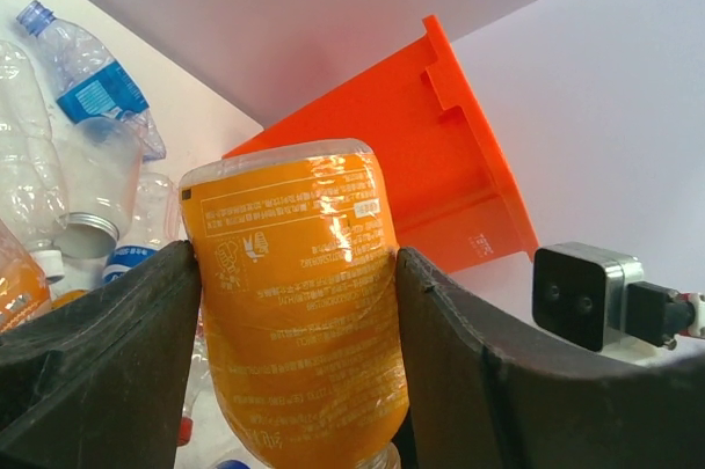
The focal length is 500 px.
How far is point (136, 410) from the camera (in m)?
0.095
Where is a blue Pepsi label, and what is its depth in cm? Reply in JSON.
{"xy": [108, 95], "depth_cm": 55.3}
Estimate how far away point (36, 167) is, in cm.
39.2
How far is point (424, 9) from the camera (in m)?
0.848
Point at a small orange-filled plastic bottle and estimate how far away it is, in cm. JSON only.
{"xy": [285, 213], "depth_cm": 12.4}
